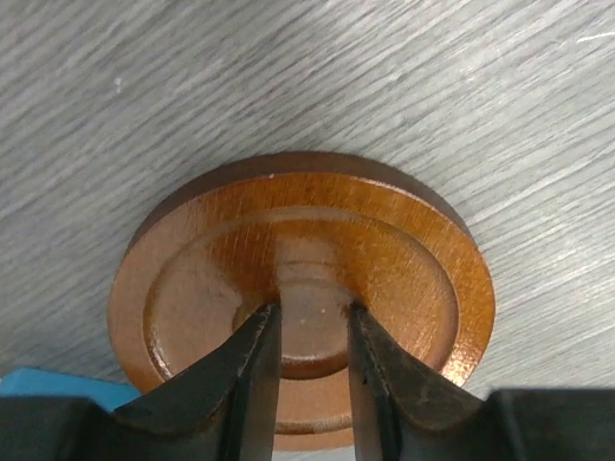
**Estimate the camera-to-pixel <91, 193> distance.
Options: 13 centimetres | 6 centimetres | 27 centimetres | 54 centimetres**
13 centimetres

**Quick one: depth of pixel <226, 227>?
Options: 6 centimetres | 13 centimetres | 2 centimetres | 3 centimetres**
13 centimetres

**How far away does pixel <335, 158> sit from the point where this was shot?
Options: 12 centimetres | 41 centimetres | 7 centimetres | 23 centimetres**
12 centimetres

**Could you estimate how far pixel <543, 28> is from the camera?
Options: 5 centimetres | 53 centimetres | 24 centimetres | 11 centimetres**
11 centimetres

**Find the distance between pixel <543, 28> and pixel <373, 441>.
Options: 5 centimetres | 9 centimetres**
9 centimetres

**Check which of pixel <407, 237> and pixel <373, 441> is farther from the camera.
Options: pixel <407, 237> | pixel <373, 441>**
pixel <407, 237>

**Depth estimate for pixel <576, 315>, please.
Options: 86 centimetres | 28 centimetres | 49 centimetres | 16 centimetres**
16 centimetres

